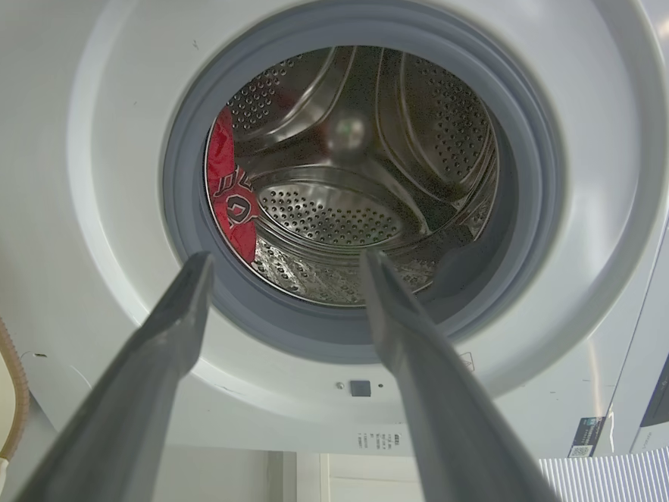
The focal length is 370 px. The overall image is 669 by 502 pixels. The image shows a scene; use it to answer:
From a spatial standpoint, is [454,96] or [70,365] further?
[454,96]

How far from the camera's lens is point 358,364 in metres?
0.42

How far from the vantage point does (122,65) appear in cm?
28.4

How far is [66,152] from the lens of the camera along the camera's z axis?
303 mm

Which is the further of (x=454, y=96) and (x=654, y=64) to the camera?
(x=454, y=96)

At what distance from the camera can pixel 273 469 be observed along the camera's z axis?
5.372 ft

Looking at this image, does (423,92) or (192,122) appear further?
(423,92)

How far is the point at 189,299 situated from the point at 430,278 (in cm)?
38.6

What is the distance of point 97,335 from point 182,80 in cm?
30.2

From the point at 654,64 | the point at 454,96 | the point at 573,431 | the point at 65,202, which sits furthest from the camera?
the point at 454,96

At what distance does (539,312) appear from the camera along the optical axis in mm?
370

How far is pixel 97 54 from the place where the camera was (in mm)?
271

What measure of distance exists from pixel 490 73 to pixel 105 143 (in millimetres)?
323

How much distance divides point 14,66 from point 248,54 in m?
0.20

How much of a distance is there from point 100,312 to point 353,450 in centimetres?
33.4

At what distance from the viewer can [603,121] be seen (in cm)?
29.0

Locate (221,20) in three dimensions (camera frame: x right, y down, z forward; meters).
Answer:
(-0.085, -0.174, 0.269)

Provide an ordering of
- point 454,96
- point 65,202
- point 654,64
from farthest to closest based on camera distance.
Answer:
point 454,96 → point 65,202 → point 654,64

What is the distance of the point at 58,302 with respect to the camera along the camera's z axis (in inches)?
15.16

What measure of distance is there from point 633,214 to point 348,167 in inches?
18.31

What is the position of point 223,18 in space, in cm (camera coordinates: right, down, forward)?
(-8.3, -17.5, 26.8)

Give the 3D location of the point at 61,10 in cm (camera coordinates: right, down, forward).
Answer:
(-20.4, -18.1, 24.9)

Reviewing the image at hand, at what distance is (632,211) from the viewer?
316 mm
